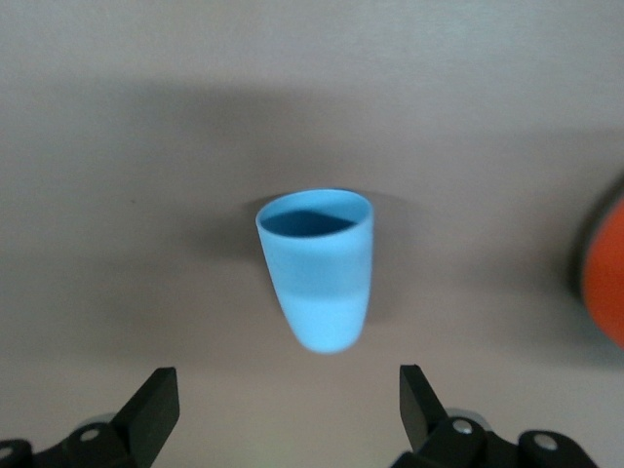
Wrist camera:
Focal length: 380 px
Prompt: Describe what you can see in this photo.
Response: A light blue cup with a narrow base is near the middle of a plain, pale surface, with soft shadows around it. Part of a rounded orange-red object shows at the right edge. Two black gripper fingers reach in from the bottom of the photo.

Prompt: Is it the cup at 318,277 or the spot at pixel 281,400 that's farther from the camera?
Response: The spot at pixel 281,400 is the farther one.

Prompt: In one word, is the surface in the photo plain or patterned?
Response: Plain

Prompt: From where this photo was taken, how far away is the spot at pixel 154,16, in inches? Round it.
Response: The depth is 9 in.

Prompt: Can you estimate how far the spot at pixel 402,80 is from the spot at pixel 545,308, in inches? Round it.
Response: Somewhere around 9 in.

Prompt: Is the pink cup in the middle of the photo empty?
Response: The cup in the middle is light blue, not pink, and no contents can be seen in it.

